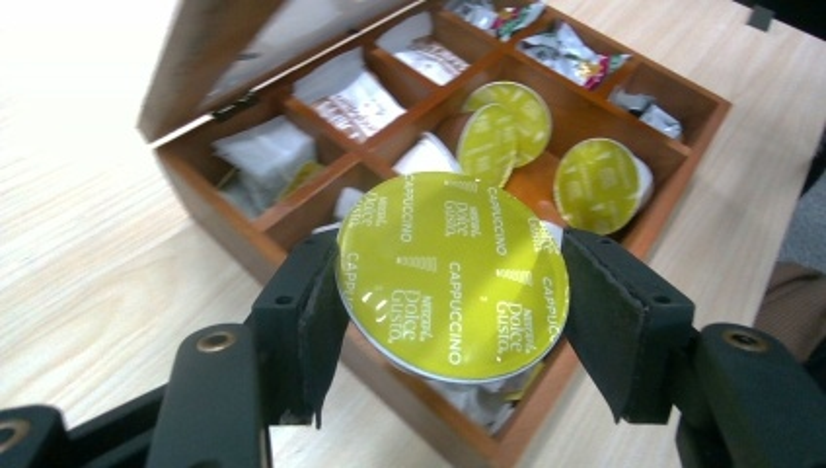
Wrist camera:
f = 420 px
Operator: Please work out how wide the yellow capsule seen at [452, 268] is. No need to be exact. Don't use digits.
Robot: Forty-five millimetres.
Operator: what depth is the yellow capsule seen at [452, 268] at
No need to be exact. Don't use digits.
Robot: Eighty-three millimetres.
